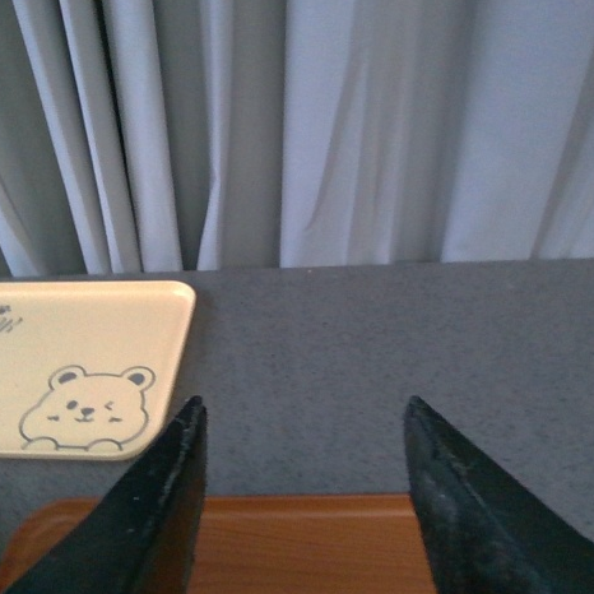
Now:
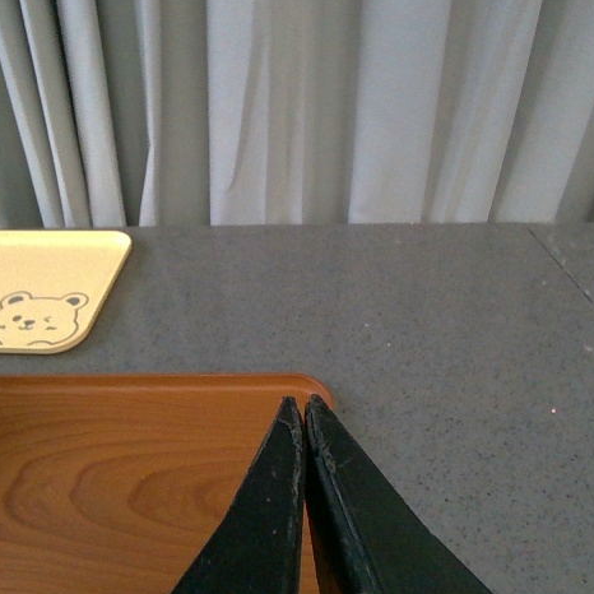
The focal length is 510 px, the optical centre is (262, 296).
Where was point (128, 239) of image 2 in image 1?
[190, 290]
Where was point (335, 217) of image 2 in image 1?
[423, 254]
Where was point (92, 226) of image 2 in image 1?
[143, 271]
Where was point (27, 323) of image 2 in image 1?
[85, 412]
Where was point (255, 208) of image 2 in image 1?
[336, 247]
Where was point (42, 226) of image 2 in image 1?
[86, 272]
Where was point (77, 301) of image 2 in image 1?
[141, 379]
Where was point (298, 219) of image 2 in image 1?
[385, 260]
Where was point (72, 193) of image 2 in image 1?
[120, 235]
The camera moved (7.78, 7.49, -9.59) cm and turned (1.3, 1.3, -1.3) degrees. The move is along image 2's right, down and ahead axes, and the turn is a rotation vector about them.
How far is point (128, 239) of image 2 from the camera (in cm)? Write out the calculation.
Same point in image 1: (190, 290)
Lens distortion: small
Without the rotation = (190, 290) rotated by (-1.3, -1.3, 1.3) degrees = (178, 300)
Parallax in y = 300 - 239 = 61 px
Pixels from centre = 300 - 296 = 4 px
Depth = (focal length * move down - pixels from centre * move ahead) / parallax = (510 * 7.49 - 4 * (-9.59)) / 61 = (3819.9 - (-38.36)) / 61 = 3858.26 / 61 = 63.3 cm
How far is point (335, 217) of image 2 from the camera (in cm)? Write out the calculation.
Same point in image 1: (423, 254)
Lens distortion: small
Without the rotation = (423, 254) rotated by (-1.3, -1.3, 1.3) degrees = (411, 269)
Parallax in x = 411 - 335 = 76 px
Pixels from centre = 411 - 262 = 149 px
Depth = (focal length * move right - pixels from centre * move ahead) / parallax = (510 * 7.78 - 149 * (-9.59)) / 76 = (3967.8 - (-1428.91)) / 76 = 5396.71 / 76 = 71.0 cm
